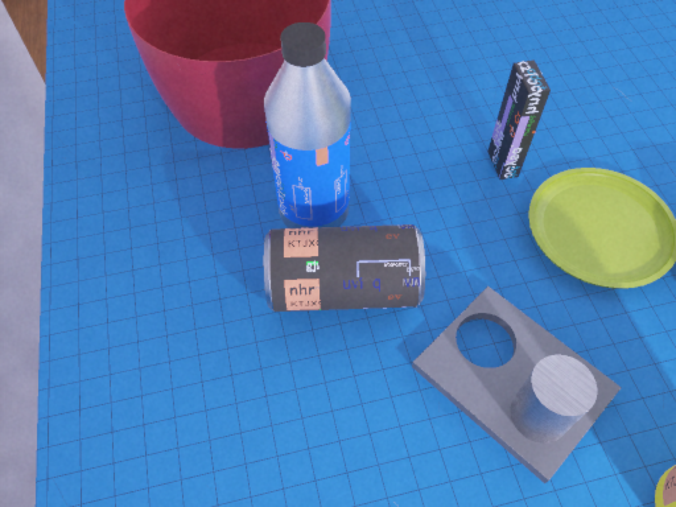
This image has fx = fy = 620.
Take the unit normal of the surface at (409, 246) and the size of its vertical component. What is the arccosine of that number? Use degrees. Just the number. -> 4
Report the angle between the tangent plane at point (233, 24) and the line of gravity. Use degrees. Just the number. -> 12
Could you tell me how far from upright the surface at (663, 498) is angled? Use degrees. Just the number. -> 0
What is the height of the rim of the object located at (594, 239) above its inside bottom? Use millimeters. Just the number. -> 7
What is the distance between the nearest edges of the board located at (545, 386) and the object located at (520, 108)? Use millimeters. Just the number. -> 124
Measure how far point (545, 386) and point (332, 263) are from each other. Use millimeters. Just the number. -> 171
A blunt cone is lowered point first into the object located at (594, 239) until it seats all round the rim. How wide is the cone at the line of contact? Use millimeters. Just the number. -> 121
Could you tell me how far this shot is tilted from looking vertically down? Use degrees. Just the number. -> 33
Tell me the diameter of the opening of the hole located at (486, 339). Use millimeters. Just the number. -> 47
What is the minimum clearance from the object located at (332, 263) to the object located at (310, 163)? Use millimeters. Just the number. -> 22
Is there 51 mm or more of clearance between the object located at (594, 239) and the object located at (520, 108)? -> no
